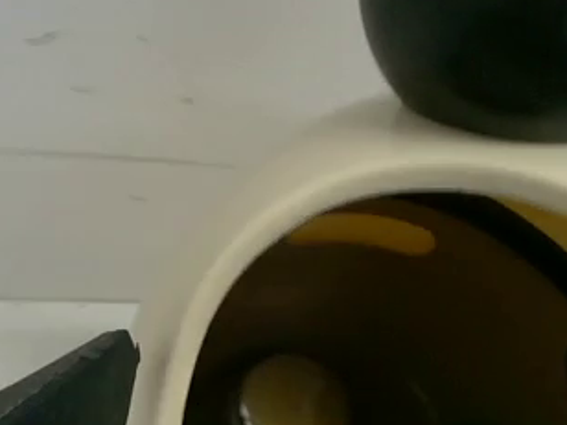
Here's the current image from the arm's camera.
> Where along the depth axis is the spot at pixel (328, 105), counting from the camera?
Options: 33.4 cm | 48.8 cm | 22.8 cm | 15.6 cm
33.4 cm
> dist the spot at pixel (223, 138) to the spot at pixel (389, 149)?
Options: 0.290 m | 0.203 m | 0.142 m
0.203 m
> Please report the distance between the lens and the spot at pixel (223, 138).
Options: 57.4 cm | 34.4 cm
34.4 cm
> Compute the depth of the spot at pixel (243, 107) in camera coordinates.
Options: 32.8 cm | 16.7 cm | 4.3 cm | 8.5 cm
32.8 cm
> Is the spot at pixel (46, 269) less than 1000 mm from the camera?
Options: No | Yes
Yes
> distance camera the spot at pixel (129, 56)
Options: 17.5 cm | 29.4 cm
29.4 cm
